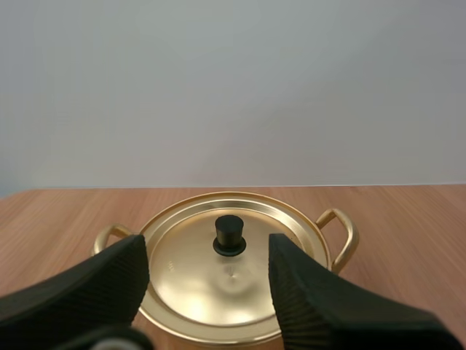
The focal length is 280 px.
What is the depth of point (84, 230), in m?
0.36
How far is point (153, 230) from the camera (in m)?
0.26
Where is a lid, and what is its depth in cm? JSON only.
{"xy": [207, 294], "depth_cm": 20.1}
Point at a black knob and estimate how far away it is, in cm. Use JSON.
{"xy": [228, 243], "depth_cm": 22.6}
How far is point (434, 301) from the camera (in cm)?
27.1
